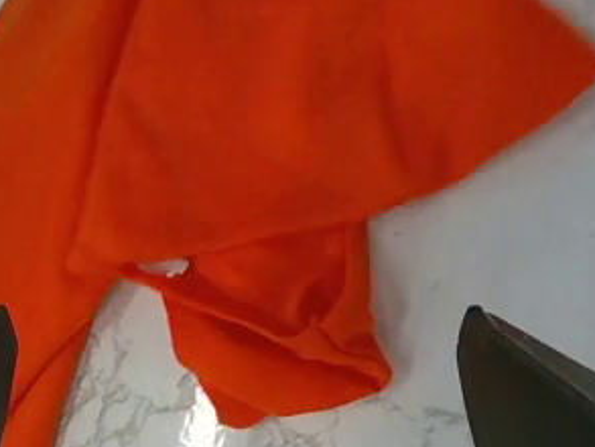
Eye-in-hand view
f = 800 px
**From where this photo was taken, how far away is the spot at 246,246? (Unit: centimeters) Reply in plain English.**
Looking through the camera, the spot at 246,246 is about 33.3 cm away.

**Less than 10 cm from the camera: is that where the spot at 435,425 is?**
no

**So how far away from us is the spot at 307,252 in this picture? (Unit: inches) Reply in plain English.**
Measured from the camera, the spot at 307,252 is 13.1 in away.

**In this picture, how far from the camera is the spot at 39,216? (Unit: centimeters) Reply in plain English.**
The camera sees the spot at 39,216 at a depth of 36.3 cm.

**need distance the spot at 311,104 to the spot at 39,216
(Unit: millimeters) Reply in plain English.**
The vector from the spot at 311,104 to the spot at 39,216 has a length of 137 mm.

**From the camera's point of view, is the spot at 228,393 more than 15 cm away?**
yes

